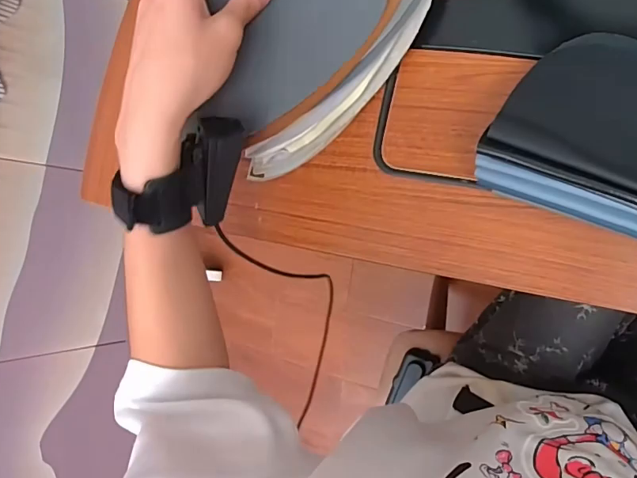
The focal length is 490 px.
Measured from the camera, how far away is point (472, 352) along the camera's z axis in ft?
1.645

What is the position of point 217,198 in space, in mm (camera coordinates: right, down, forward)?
(-69, -27, 323)

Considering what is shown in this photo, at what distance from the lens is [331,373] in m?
1.180

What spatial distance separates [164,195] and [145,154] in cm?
2.6

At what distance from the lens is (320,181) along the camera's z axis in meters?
0.375

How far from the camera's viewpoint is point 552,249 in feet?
0.966

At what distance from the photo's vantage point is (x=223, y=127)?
301mm

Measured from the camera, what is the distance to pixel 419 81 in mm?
348

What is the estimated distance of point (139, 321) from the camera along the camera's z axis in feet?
1.019

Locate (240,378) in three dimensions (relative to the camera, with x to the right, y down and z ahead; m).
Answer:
(-0.059, 0.098, 0.337)

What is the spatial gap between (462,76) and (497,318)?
11.17 inches

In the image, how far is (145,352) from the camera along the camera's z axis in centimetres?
32.0

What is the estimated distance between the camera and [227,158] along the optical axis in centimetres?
31.5

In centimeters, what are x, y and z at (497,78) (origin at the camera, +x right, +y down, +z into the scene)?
(12.4, -11.8, 32.1)
